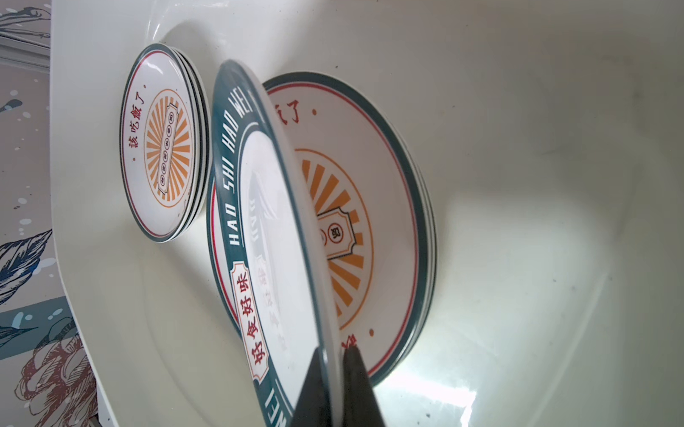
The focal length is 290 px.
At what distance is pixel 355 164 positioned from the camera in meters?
0.154

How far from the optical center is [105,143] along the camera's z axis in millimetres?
332

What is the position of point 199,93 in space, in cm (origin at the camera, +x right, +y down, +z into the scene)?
(-12.1, -9.6, 23.5)

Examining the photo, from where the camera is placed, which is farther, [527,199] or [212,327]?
[212,327]

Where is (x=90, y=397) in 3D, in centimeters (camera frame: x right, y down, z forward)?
(-56.9, 38.7, 65.7)

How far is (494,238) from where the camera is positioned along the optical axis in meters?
0.131

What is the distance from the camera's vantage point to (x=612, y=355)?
0.116m

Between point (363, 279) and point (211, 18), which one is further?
point (211, 18)

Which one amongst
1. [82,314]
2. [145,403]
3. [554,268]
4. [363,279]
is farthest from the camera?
[82,314]

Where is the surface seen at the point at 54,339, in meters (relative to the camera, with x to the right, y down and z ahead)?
(-0.604, 0.246, 0.602)

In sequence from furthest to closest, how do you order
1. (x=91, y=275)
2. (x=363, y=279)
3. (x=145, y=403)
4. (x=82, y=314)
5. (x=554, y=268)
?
(x=91, y=275), (x=82, y=314), (x=145, y=403), (x=363, y=279), (x=554, y=268)

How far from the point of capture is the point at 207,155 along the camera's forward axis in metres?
0.239

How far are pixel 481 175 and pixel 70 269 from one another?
1.346 feet

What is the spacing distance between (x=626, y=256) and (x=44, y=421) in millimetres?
951

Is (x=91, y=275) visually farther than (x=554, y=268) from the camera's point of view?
Yes

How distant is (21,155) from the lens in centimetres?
54.0

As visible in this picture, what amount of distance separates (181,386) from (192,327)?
0.191 ft

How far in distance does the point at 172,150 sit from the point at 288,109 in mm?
171

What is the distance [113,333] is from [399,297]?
0.922 ft

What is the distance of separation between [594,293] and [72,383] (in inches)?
36.01

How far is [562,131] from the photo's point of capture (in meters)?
0.114

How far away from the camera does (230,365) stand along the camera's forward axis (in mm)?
269

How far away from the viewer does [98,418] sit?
65.7 cm
